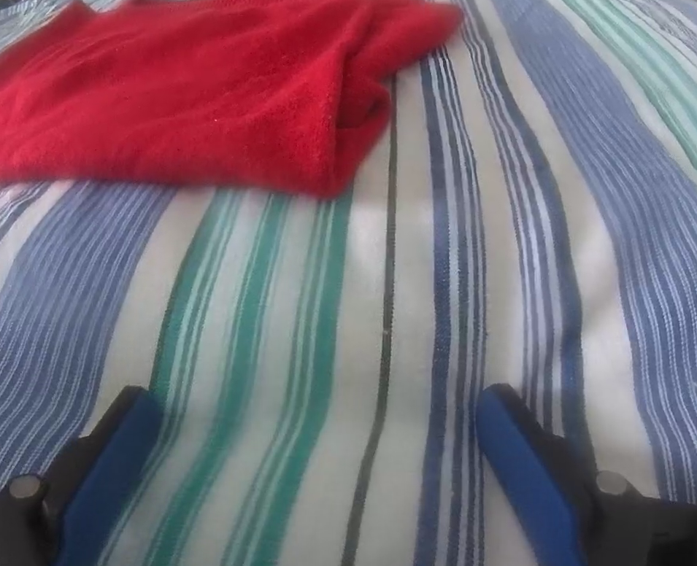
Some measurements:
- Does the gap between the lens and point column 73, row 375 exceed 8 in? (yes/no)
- no
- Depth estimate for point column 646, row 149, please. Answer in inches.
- approximately 5.8 in
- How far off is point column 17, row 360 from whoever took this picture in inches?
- approximately 3.8 in
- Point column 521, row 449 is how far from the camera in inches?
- approximately 2.9 in
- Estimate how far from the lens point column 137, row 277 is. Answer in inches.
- approximately 4.6 in
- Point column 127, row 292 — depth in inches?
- approximately 4.4 in
